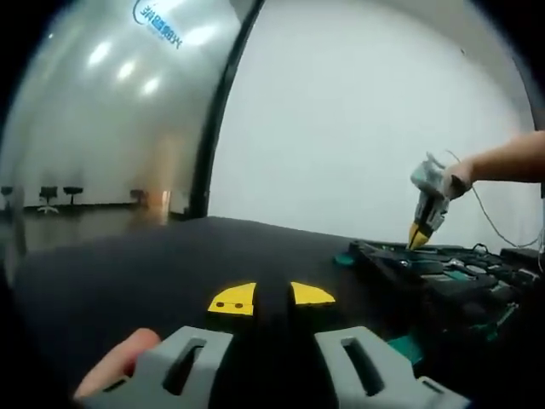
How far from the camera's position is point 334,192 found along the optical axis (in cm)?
60.8

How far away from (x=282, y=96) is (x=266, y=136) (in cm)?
18.5

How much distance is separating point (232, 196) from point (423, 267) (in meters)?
0.62

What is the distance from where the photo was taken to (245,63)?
0.64m

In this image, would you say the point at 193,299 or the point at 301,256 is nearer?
the point at 193,299

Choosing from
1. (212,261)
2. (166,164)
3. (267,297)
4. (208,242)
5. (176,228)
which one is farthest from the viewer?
(166,164)

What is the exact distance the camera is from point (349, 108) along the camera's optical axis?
0.58 metres

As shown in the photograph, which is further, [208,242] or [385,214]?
[385,214]

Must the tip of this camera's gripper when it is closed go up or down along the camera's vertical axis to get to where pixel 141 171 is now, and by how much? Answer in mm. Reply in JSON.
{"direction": "up", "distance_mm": 135}

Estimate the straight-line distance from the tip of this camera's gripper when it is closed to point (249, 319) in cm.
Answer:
5.0

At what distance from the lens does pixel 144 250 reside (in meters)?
0.21

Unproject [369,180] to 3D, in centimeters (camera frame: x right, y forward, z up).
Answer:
(33.5, 58.6, 8.6)

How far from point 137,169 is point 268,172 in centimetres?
43.5

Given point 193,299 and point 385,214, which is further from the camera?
point 385,214

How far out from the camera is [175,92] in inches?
15.88

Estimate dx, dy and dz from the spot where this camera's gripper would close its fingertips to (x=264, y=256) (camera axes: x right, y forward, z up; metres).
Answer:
(-0.016, 0.149, -0.032)

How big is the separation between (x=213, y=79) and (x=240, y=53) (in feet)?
0.82

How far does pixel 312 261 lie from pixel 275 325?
0.581 feet

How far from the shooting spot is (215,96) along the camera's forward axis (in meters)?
0.61

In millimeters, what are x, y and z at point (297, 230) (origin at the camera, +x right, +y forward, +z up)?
(73, 612, -90)

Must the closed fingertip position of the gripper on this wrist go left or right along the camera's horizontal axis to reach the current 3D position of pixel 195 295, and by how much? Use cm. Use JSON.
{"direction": "left", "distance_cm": 7.1}

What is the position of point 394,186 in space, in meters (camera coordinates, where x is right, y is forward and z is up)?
(0.444, 0.570, 0.067)

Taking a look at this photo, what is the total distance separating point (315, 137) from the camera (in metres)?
0.61

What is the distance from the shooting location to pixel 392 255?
0.24 meters

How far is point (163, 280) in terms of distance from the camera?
15.2 centimetres

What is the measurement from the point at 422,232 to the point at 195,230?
475mm

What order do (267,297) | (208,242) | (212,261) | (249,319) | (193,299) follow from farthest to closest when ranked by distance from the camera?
(208,242) > (212,261) > (267,297) > (193,299) > (249,319)
